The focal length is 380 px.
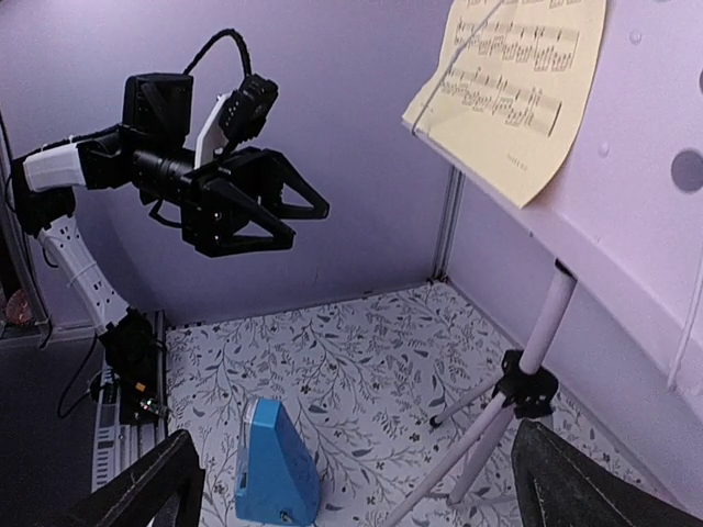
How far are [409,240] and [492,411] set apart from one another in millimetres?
702

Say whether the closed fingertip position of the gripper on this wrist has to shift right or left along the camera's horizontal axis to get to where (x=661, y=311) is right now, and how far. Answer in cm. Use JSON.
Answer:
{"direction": "right", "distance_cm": 13.3}

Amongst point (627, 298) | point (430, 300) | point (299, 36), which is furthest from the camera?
point (430, 300)

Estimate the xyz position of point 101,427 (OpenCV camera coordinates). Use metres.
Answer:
(-0.423, 0.280, 0.488)

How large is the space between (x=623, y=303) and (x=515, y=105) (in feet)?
0.512

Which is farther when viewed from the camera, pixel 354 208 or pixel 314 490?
pixel 354 208

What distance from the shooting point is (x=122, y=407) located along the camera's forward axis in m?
0.527

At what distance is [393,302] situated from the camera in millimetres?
886

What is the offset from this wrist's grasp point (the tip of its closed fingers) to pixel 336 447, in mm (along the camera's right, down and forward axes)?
(-27, 236, 437)

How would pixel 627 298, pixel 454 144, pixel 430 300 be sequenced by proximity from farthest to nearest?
pixel 430 300 > pixel 454 144 > pixel 627 298

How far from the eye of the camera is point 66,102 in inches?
19.97

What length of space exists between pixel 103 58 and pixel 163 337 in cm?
56.6

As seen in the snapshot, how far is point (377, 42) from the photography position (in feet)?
2.231

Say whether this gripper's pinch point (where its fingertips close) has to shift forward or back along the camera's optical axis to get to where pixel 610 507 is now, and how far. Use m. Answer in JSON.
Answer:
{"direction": "back", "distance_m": 0.044}

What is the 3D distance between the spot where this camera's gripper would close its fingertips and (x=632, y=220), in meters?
0.158

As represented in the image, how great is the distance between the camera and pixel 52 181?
0.385 m

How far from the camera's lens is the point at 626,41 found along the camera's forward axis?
0.433 ft

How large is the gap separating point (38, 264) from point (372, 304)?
772mm

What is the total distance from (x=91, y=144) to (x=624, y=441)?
93.2 cm

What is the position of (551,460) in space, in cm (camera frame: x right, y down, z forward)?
(4.9, 4.9, 7.4)

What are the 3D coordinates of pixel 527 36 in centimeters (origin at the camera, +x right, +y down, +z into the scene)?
(12.1, -15.6, 20.8)

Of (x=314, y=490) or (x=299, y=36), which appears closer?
(x=314, y=490)

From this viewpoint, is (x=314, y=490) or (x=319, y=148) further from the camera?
(x=319, y=148)

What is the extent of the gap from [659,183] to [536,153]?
88mm

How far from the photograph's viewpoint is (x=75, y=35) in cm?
45.6

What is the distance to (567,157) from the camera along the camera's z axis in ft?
0.611

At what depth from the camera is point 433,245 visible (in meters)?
1.007
